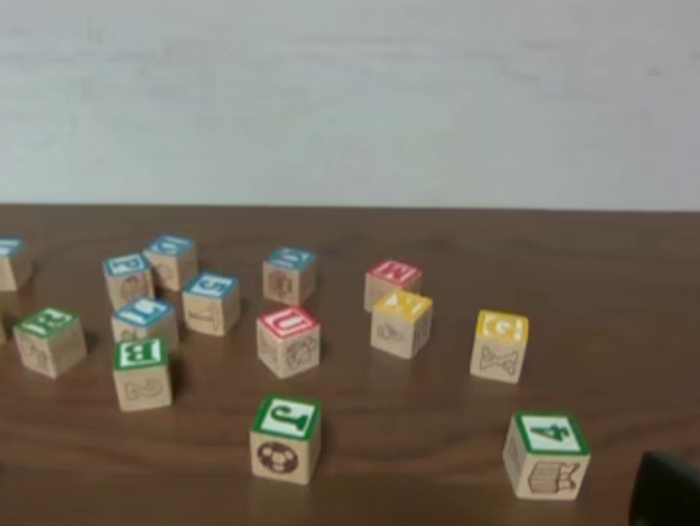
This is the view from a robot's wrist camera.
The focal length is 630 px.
Operator: Is the cube near column 49, row 335 narrow enough to be grasped by fingers that can open only to 100 millimeters?
Robot: yes
Operator: Does the block near column 546, row 455 have a width below 20 millimeters?
Robot: no
Operator: Relative position in the image: is the cube near column 49, row 335 right or left of the block near column 546, row 455?
Robot: left
